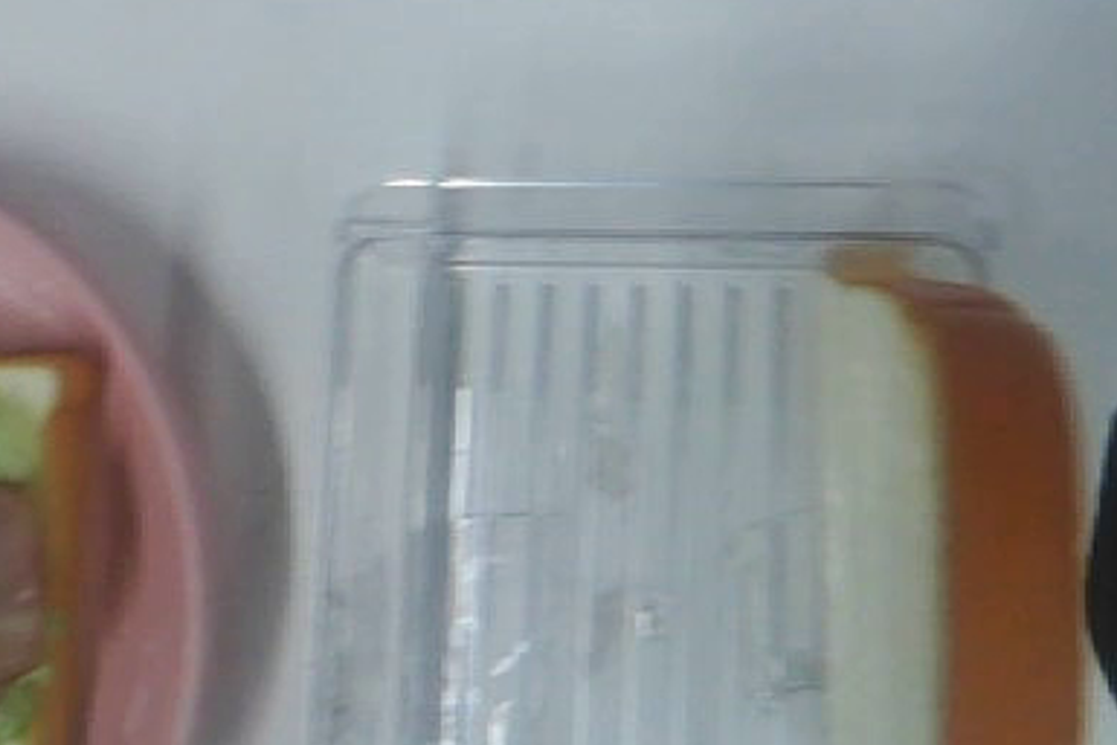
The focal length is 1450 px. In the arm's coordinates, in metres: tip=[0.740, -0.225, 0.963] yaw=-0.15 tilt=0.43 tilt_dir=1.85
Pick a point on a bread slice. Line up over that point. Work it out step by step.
Bread slice: at (947, 563)
Going straight down, the gripper lands at: (652, 316)
Offset right in the image ~ 0.048 m
Offset up in the image ~ -0.021 m
Image right, in the arm's axes = (cos(yaw), sin(yaw)) = (cos(-0.15), sin(-0.15)) = (0.989, -0.149)
Image up, in the arm's axes = (-sin(yaw), cos(yaw)) = (0.149, 0.989)
Move = offset right * image right + offset up * image up = 0.048 * (0.989, -0.149) + (-0.021) * (0.149, 0.989) = (0.044, -0.028) m
Target = tip + move = (0.740, -0.225) + (0.044, -0.028) = (0.784, -0.253) m
Length of the move = sqrt(0.044**2 + (-0.028)**2) = 0.052 m
Already lined up (within 0.02 m)? 0.052 >= 0.02, so no
